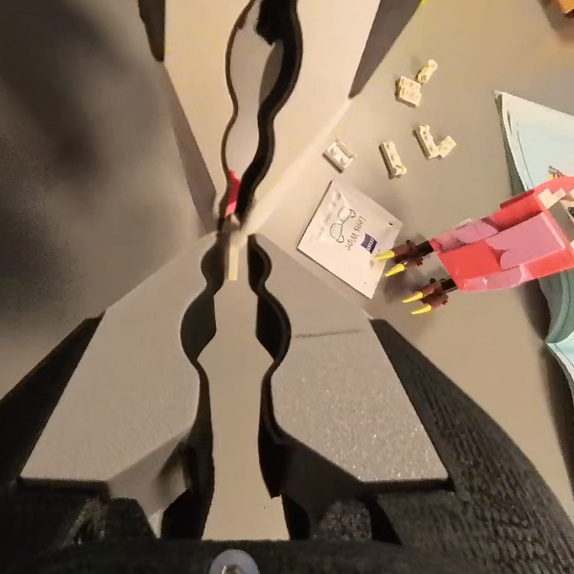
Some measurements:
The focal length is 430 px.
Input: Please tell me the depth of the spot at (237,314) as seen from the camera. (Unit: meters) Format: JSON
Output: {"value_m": 0.206}
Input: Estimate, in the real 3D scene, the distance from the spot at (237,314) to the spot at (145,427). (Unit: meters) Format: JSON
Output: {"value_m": 0.137}
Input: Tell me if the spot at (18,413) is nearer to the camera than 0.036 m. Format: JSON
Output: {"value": false}
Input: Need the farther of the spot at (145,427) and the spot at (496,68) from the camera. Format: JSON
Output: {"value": "spot at (496,68)"}
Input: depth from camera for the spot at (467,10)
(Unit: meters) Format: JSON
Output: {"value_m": 0.365}
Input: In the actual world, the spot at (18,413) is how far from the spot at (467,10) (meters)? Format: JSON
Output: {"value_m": 0.428}
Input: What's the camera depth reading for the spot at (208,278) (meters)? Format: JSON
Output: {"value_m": 0.112}
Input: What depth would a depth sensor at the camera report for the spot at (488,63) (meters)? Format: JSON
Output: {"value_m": 0.357}
